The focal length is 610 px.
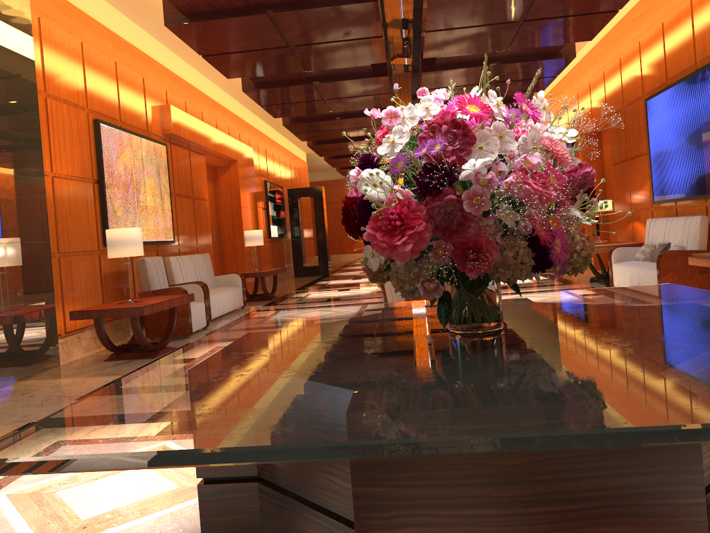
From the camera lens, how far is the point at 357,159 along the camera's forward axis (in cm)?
1812

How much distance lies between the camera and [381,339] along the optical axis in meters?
1.57

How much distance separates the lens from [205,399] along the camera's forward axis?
1.08m

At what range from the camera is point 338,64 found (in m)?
8.08

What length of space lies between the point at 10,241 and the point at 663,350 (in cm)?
545

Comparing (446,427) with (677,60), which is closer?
(446,427)

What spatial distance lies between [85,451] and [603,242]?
9.30 m

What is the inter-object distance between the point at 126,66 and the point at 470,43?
444 cm

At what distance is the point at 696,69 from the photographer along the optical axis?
7.10 m

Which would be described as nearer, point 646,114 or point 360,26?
point 360,26

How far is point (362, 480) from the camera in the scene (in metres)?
0.94

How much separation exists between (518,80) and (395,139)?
9.13m

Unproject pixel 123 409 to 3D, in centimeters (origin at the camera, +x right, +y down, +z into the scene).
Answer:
(-40, 29, 106)

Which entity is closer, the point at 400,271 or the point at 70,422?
the point at 70,422

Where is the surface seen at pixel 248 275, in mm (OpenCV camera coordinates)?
(-1834, 585, 10584)

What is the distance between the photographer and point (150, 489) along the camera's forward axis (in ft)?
8.65

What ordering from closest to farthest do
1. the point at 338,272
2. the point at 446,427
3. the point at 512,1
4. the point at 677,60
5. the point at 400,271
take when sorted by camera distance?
the point at 446,427 → the point at 400,271 → the point at 512,1 → the point at 677,60 → the point at 338,272

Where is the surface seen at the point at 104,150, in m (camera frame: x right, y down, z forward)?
(-2.90, -1.05, 7.10)

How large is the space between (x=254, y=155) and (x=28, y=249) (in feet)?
30.0

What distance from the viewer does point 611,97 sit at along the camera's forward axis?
995 centimetres

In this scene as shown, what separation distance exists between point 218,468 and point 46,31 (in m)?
6.17

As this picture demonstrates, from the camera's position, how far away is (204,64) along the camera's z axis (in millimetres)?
10587

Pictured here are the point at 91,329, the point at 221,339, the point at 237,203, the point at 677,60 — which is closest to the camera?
the point at 221,339
